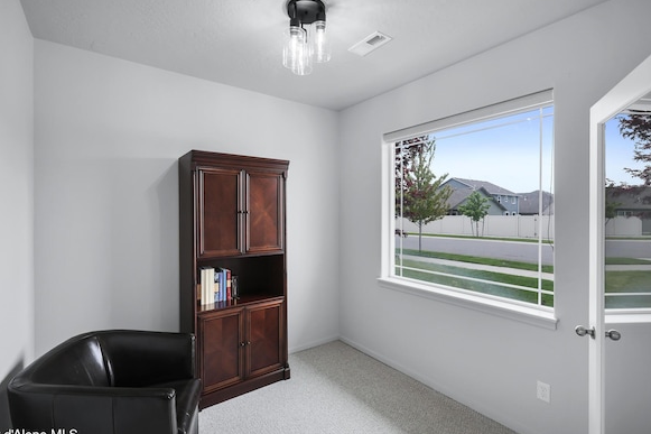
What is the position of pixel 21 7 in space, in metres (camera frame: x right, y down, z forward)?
(-1.76, -1.21, 1.86)

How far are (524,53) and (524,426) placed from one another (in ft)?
8.15

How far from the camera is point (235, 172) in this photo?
104 inches

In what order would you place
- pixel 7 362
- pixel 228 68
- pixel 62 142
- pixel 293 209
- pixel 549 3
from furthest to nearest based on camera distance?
1. pixel 293 209
2. pixel 228 68
3. pixel 62 142
4. pixel 549 3
5. pixel 7 362

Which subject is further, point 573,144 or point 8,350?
point 573,144

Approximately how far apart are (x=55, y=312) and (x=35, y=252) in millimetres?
437

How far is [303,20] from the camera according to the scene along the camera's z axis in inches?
75.1

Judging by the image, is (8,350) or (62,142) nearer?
(8,350)

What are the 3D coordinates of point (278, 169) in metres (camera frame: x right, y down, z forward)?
(-0.42, -0.42, 2.89)

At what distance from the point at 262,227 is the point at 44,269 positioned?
1542 mm

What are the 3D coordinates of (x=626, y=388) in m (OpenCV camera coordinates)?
(1.17, 0.67, 1.29)

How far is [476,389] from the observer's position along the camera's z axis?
8.11ft

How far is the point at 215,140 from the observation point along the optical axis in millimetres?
2993

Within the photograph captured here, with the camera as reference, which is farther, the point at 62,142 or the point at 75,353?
the point at 62,142

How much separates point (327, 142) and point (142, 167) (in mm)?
1942

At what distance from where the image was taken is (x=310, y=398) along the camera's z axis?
2601mm

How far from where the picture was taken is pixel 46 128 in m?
2.23

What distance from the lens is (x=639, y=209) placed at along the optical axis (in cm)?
124

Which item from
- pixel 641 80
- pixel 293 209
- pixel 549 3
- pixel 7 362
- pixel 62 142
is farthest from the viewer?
pixel 293 209

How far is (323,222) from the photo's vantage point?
12.2 ft

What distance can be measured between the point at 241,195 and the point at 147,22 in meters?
1.30

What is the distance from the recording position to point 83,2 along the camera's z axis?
72.7 inches

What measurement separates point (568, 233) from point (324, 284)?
7.78 feet
